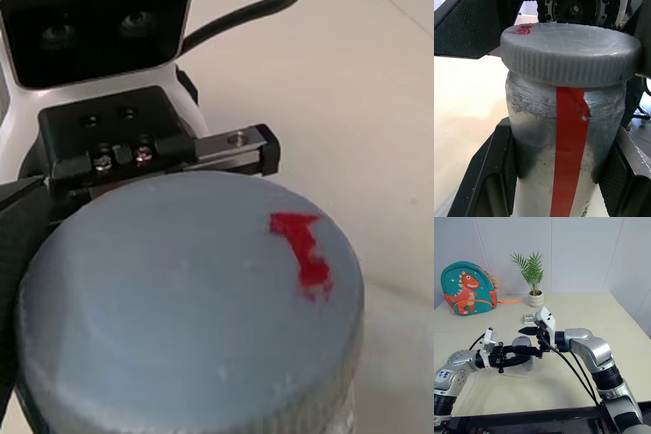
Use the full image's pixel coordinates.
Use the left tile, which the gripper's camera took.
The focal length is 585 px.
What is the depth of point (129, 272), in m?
0.076
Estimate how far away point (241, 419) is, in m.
0.065
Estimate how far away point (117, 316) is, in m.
0.075
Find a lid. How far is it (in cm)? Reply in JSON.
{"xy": [186, 327], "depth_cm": 7.3}
